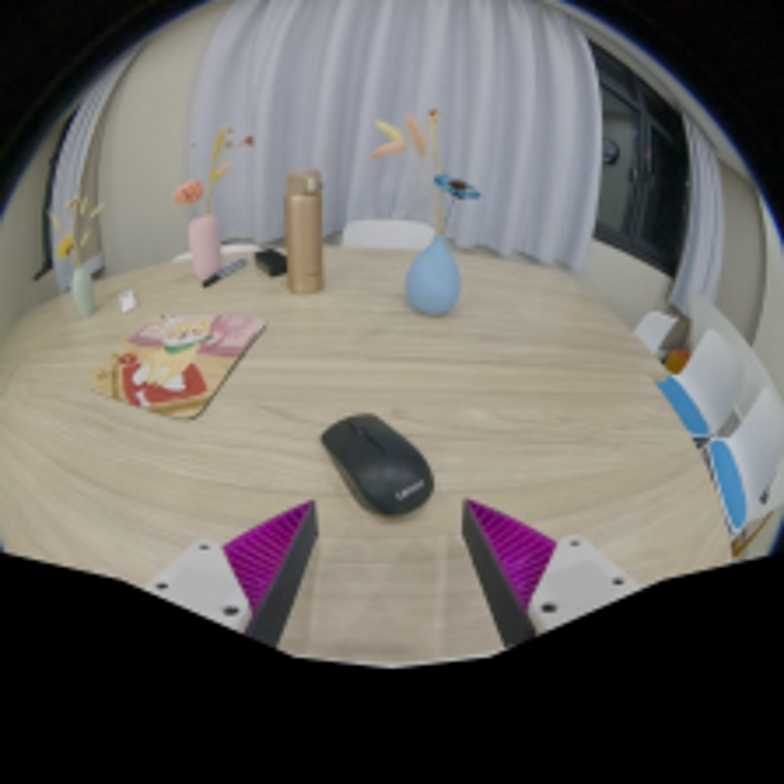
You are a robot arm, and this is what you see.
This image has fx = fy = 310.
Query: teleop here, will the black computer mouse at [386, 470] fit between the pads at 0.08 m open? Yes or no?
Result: Yes
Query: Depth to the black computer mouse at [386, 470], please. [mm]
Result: 219 mm
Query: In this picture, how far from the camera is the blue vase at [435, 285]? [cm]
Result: 42.0 cm
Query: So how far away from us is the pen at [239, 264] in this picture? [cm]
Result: 59.4 cm
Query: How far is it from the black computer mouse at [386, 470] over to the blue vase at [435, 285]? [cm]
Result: 29.8 cm
